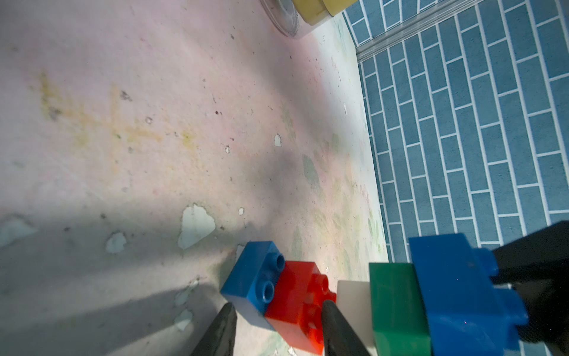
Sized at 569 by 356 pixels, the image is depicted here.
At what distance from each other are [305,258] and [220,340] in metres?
0.114

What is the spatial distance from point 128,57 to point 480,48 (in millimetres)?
792

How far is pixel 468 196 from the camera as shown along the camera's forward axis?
1.770 ft

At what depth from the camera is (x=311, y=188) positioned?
0.207 m

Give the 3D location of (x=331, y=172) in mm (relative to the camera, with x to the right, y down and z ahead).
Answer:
(69, -21, 262)

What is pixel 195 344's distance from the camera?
0.282 feet

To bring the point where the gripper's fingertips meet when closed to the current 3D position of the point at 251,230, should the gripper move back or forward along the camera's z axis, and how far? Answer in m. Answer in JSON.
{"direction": "forward", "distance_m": 0.029}

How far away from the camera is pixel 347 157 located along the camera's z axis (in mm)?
346

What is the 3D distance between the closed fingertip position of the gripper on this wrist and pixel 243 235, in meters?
0.040

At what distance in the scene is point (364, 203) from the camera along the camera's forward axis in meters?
0.418

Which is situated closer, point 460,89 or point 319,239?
point 319,239

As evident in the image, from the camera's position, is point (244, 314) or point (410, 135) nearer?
point (244, 314)

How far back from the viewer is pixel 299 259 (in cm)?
16.7

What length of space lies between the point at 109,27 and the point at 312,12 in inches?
6.74

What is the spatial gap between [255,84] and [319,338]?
0.154 metres

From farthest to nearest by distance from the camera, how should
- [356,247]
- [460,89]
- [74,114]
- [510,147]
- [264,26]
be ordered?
[460,89]
[510,147]
[356,247]
[264,26]
[74,114]

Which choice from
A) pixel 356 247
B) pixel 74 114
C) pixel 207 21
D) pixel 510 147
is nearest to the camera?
pixel 74 114

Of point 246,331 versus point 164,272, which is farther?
point 246,331

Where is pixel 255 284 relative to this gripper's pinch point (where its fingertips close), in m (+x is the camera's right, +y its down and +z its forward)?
(-0.011, -0.008, 0.001)

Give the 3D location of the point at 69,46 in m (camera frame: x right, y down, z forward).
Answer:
(-0.069, -0.045, 0.066)

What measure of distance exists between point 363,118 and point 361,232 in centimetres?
32.6

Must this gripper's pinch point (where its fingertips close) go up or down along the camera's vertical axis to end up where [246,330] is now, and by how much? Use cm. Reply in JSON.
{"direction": "down", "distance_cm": 2.1}

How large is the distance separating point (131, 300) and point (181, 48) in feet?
0.351

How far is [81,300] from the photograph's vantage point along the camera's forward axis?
0.198 feet

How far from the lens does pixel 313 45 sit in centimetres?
27.3

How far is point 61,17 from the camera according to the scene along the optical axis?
66 millimetres

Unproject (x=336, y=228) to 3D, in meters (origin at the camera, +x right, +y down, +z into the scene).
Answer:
(0.072, 0.045, 0.250)
